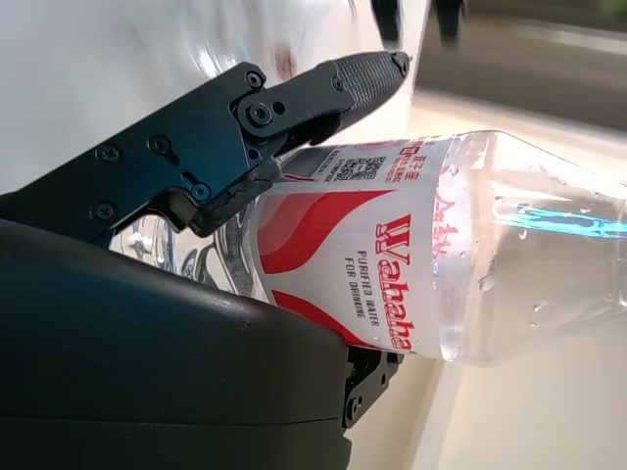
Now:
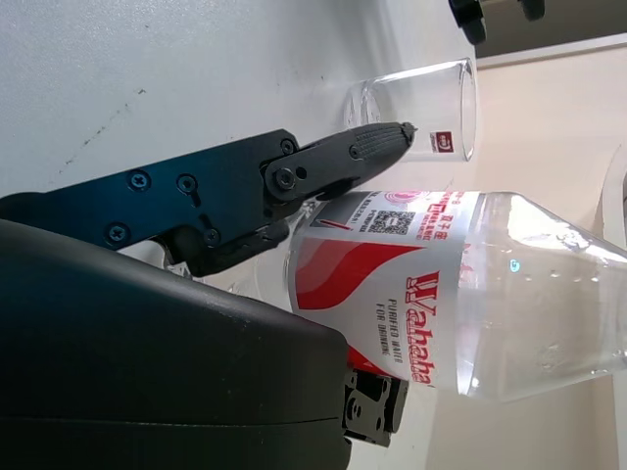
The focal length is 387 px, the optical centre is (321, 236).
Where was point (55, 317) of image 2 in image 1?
on the gripper
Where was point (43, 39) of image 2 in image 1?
out of view
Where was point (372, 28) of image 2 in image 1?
out of view
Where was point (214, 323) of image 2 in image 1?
on the gripper
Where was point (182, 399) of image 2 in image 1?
on the gripper
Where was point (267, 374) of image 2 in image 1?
on the gripper
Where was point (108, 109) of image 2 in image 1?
out of view
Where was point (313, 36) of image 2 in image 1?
out of view
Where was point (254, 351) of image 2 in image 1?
on the gripper
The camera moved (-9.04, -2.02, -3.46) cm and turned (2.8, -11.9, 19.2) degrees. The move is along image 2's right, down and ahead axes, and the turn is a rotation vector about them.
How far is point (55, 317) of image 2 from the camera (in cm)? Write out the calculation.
In image 1: it moves with the camera, so can't triangulate
Estimated depth ≈ 4.8 cm
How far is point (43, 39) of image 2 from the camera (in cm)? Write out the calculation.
In image 1: out of view, so can't triangulate
Estimated depth ≈ 11.0 cm
